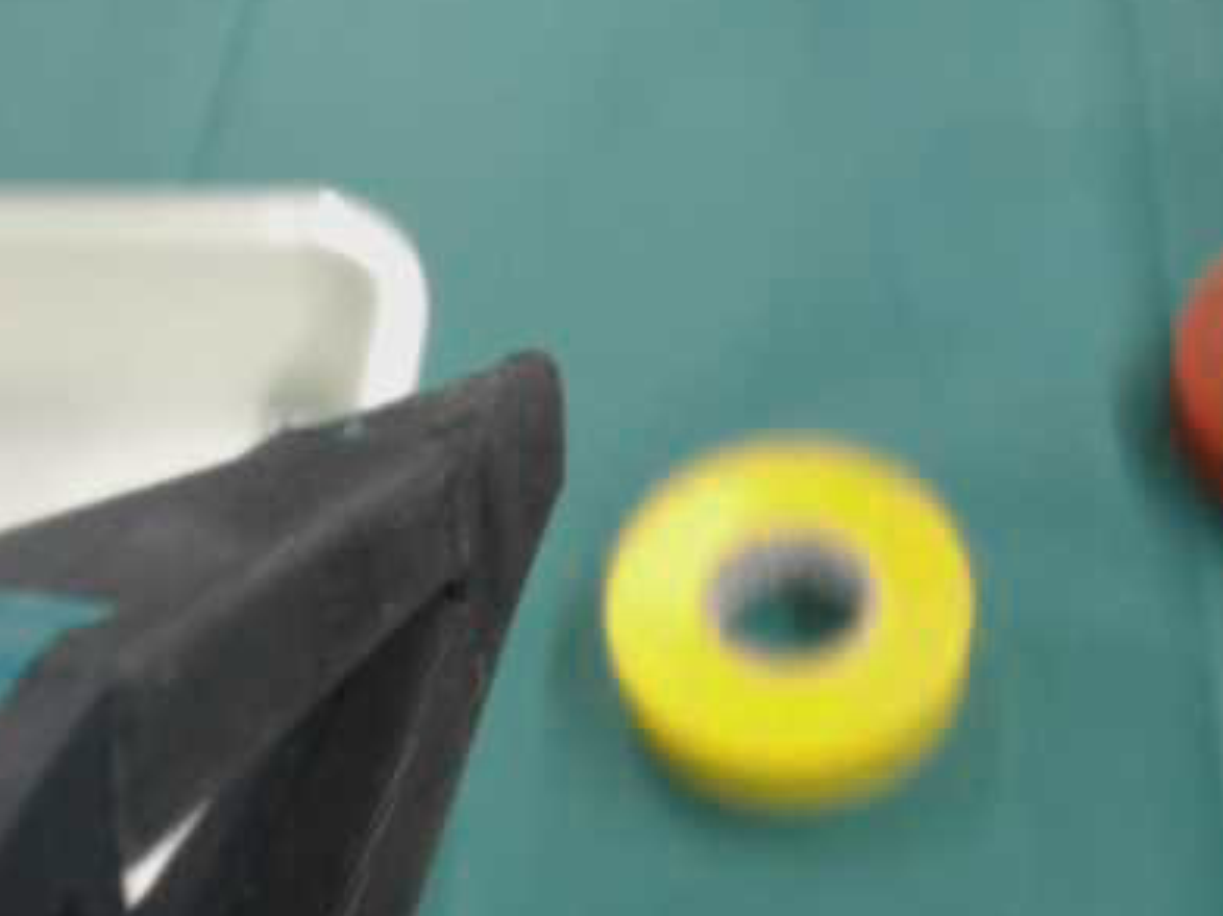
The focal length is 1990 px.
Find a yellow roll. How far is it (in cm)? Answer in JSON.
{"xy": [827, 726], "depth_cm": 39.0}
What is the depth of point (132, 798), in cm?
9.1
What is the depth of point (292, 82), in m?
0.528
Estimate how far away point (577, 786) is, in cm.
40.0
